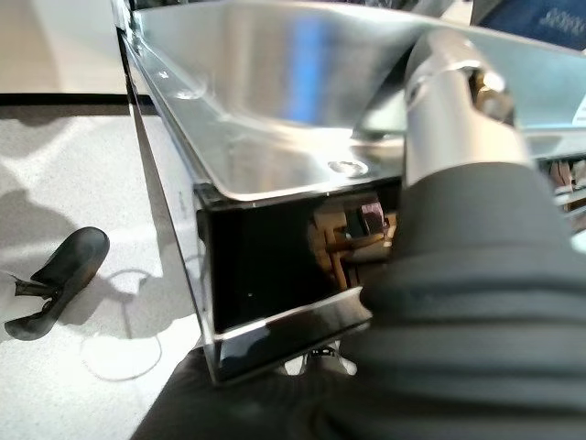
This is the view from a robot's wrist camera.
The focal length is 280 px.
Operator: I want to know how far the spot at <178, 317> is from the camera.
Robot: About 48 centimetres.
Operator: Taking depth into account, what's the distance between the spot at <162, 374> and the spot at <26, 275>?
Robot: I'd say 25 centimetres.
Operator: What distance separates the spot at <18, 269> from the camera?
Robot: It's about 40 centimetres away.
